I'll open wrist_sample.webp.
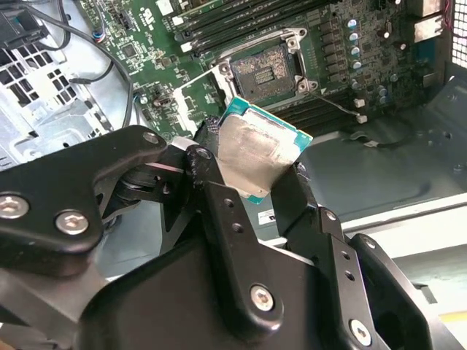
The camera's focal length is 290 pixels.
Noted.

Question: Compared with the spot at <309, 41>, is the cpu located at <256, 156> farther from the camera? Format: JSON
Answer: {"result": false}

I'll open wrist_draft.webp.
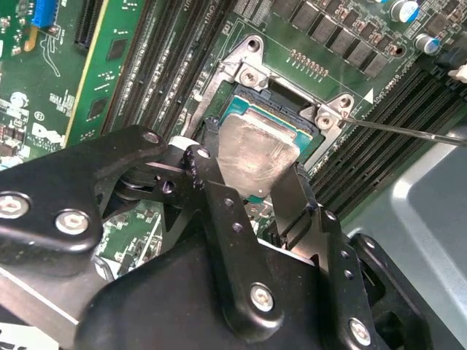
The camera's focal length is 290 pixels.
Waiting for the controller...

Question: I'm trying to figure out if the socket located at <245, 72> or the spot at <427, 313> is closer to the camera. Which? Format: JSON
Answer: {"result": "spot at <427, 313>"}

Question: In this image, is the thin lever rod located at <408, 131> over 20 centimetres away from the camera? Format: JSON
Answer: {"result": false}

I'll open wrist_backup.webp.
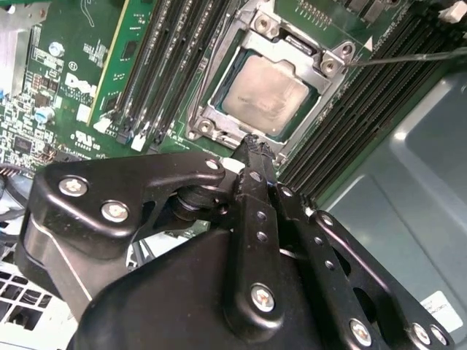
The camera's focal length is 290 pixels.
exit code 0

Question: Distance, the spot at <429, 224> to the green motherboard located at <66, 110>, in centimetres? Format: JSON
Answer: {"result_cm": 22.6}

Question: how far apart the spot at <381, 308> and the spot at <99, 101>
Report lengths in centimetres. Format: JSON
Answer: {"result_cm": 15.6}

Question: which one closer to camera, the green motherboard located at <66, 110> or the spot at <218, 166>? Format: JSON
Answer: {"result": "spot at <218, 166>"}

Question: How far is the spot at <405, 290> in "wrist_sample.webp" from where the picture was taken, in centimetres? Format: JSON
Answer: {"result_cm": 9.3}

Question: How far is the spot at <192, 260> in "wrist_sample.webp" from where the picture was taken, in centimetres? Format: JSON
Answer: {"result_cm": 7.1}

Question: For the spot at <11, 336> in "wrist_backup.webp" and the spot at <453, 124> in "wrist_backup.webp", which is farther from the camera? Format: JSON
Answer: {"result": "spot at <11, 336> in \"wrist_backup.webp\""}

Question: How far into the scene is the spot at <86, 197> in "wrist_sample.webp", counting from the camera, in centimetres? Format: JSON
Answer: {"result_cm": 6.8}

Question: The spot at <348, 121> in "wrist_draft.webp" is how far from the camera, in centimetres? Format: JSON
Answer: {"result_cm": 14.8}

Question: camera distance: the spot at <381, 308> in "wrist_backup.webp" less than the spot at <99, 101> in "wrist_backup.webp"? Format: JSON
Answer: {"result": true}

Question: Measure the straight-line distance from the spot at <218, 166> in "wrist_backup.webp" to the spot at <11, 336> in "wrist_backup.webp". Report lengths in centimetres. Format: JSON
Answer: {"result_cm": 20.5}

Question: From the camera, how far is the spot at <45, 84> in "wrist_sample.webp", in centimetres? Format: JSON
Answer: {"result_cm": 28.6}

